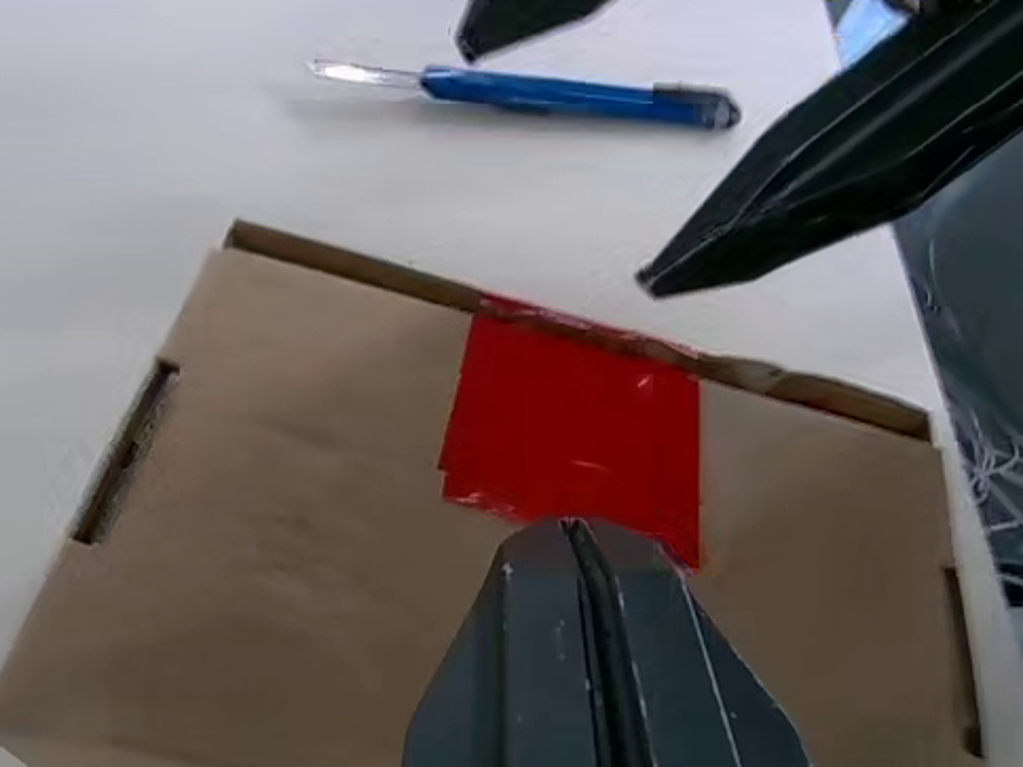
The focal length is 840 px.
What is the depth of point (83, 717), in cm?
10.0
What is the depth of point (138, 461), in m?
0.118
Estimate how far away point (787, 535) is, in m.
0.134
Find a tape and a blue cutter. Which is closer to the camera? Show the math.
Tape: pixel (575, 415), depth ≈ 13.8 cm
Blue cutter: pixel (563, 94), depth ≈ 26.1 cm
Compare the depths: 13.8 < 26.1
Closer to the camera: tape
